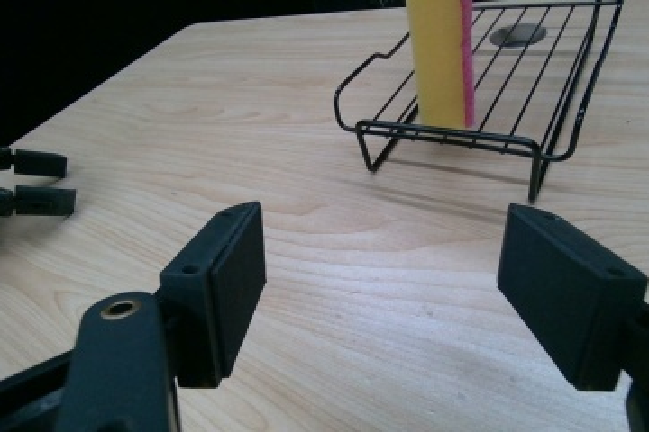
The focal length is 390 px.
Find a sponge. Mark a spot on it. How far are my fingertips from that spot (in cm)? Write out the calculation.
Where the fingertips would meet: pixel (381, 238), depth ≈ 11.2 cm
Sponge: pixel (440, 99), depth ≈ 21.4 cm
Ahead = object depth - fingertip depth = 21.4 - 11.2 = 10.2 cm
Right of the fingertips ≈ 4.0 cm
Down from the fingertips ≈ -7.0 cm
Total distance = sqrt(ahead^2 + right^2 + down^2) = sqrt(10.2^2 + 4.0^2 + (-7.0)^2) = 13.0 cm
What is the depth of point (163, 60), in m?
0.57
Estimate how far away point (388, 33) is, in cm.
44.0
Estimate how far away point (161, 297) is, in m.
0.07
